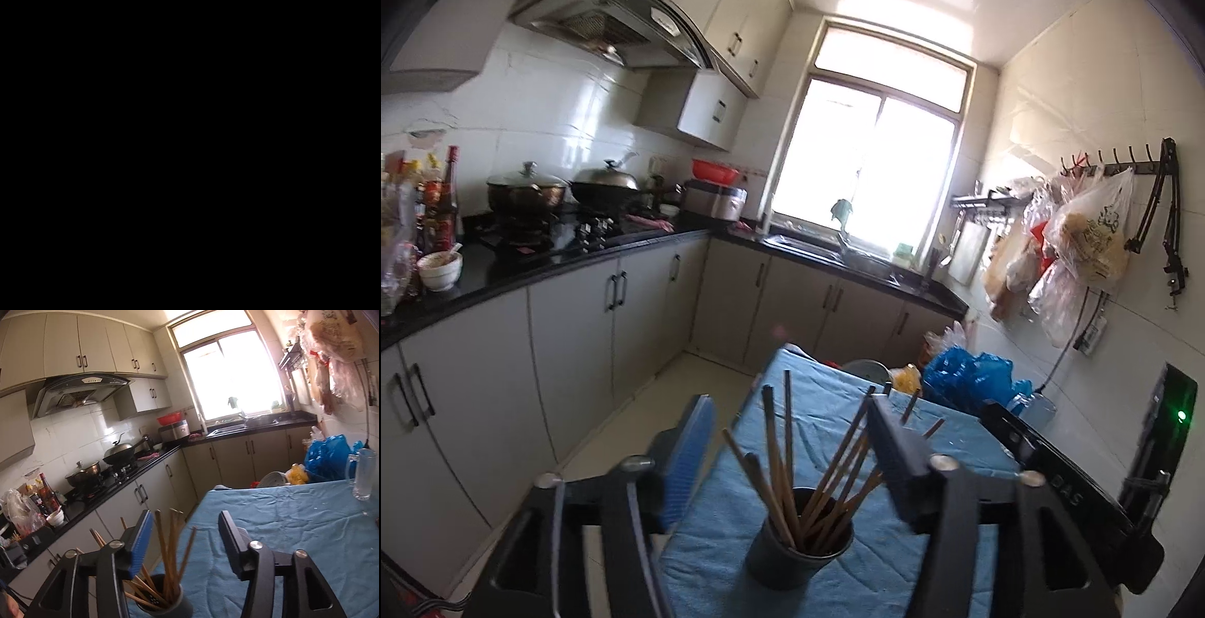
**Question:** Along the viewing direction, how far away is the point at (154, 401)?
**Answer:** It's 1.81 metres away.

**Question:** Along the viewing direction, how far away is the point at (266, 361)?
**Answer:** It's 1.51 metres away.

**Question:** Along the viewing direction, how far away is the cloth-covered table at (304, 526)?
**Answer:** It's 0.32 metres away.

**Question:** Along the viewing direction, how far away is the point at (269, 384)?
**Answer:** It's 1.62 metres away.

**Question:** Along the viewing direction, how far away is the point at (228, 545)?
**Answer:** It's 0.09 metres away.

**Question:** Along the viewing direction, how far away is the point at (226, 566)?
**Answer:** It's 0.30 metres away.

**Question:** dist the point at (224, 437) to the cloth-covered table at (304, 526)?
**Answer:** About 1.25 metres apart.

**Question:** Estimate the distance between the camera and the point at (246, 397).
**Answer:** That's 1.82 metres.

